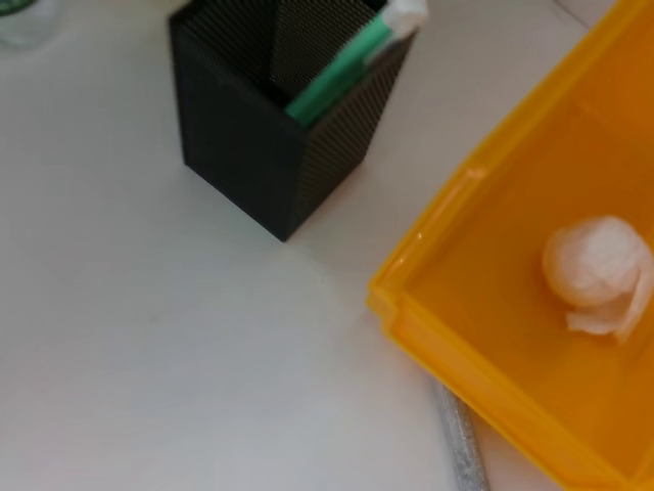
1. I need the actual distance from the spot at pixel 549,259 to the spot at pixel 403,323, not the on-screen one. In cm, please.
9.7cm
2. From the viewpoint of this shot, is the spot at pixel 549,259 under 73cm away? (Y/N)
Y
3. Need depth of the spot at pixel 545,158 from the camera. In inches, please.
14.5in.
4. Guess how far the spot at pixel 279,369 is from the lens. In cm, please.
Close to 29.5cm.
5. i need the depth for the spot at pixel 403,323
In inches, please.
It's about 10.5in away.
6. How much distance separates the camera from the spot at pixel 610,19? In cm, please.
The spot at pixel 610,19 sits about 25.6cm away.
